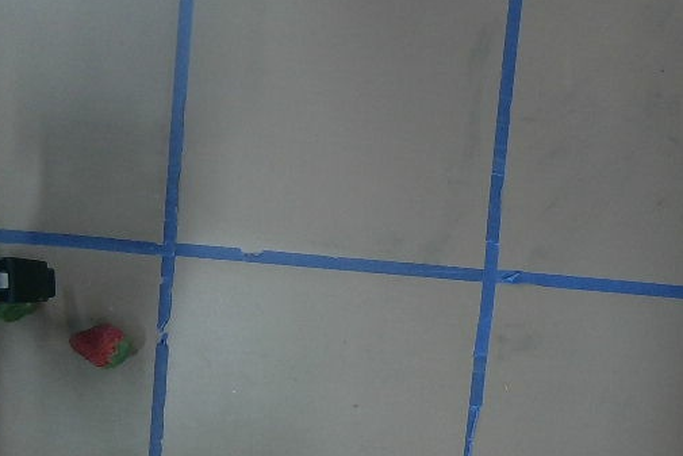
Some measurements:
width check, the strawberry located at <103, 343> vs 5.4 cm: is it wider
no

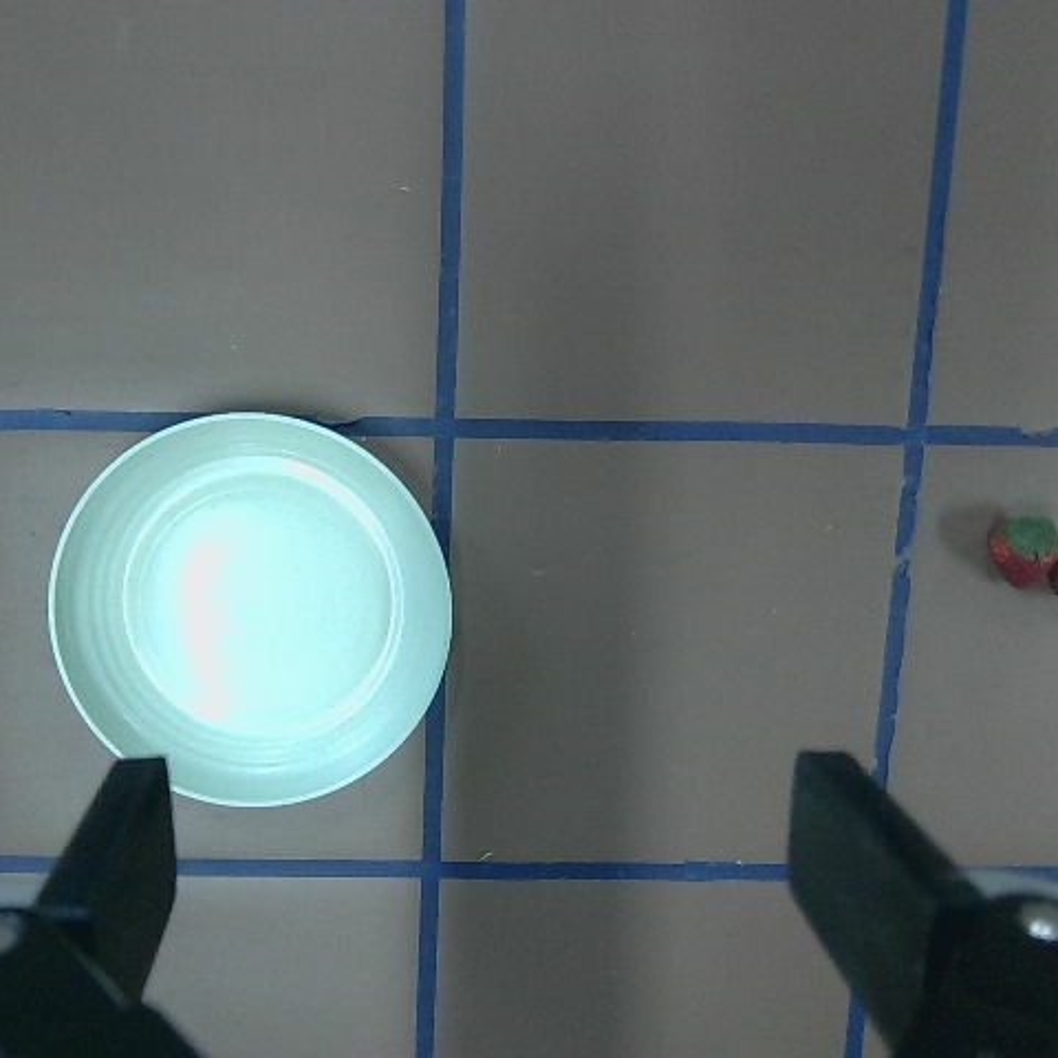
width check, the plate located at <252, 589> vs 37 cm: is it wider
no

